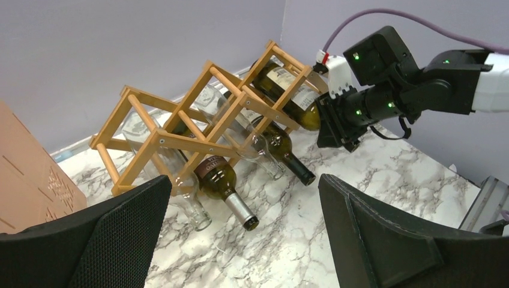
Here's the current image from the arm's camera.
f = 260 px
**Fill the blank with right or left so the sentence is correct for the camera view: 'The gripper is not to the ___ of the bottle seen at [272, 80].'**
right

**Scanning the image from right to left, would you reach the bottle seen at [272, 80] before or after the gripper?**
before

